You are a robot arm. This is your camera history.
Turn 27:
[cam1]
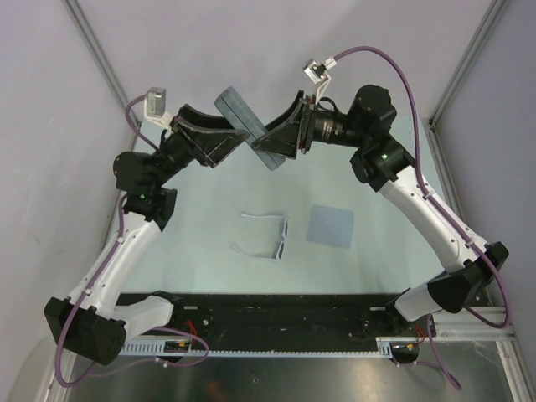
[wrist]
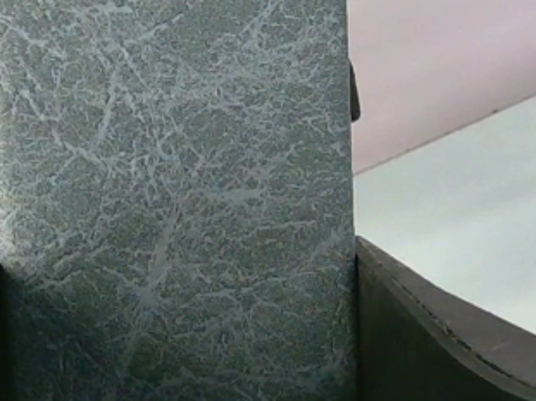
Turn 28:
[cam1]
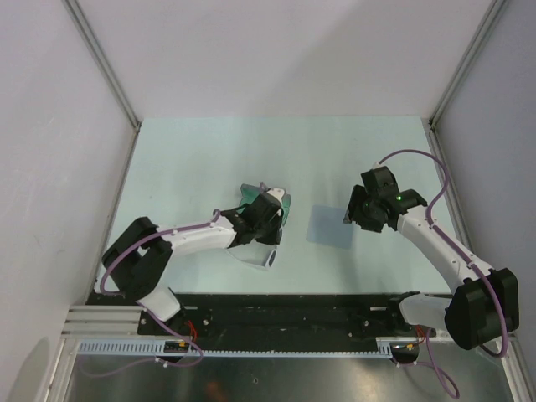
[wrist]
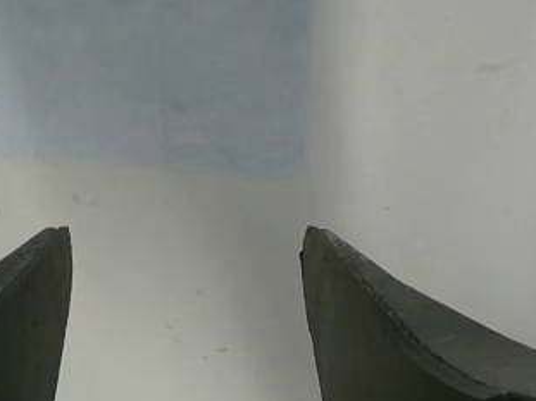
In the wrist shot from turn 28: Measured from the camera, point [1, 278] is 10.8 centimetres away.
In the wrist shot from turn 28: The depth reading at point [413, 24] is 22.3 centimetres.
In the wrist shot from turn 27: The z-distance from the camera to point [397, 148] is 87.4 centimetres.
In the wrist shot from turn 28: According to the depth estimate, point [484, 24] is 21.9 centimetres from the camera.
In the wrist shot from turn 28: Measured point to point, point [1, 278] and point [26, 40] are 16.3 centimetres apart.
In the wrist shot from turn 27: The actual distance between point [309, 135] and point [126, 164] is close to 3.5 centimetres.
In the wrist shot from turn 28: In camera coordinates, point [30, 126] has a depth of 26.2 centimetres.
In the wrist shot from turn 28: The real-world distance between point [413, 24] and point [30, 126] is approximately 15.0 centimetres.
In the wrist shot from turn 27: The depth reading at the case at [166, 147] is 12.5 centimetres.
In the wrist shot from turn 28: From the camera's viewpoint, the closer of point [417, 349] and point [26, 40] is point [417, 349].
